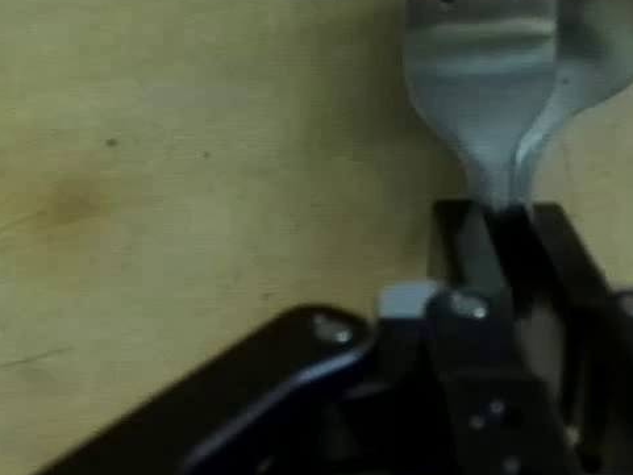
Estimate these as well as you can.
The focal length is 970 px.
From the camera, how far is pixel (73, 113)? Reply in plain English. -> It's about 6.5 inches away.
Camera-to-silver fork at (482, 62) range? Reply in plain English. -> 5.9 inches, roughly.
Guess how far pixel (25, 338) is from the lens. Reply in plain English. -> 7.0 inches.
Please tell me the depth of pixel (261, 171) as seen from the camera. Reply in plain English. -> Maybe 6.8 inches.
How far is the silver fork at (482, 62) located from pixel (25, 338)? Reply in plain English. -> roughly 3.8 inches
